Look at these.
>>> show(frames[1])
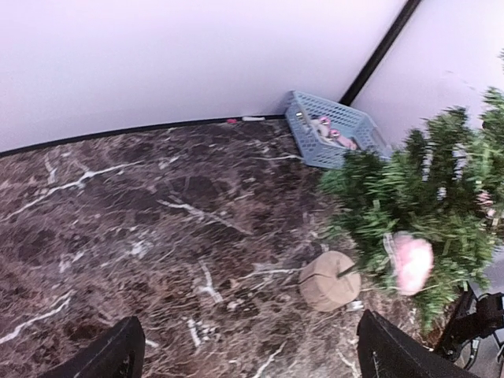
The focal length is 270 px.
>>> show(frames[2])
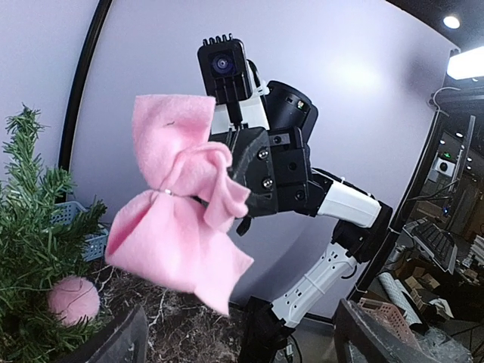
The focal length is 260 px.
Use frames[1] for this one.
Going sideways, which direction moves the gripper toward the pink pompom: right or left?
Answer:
Right
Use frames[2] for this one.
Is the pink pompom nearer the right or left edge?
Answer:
Left
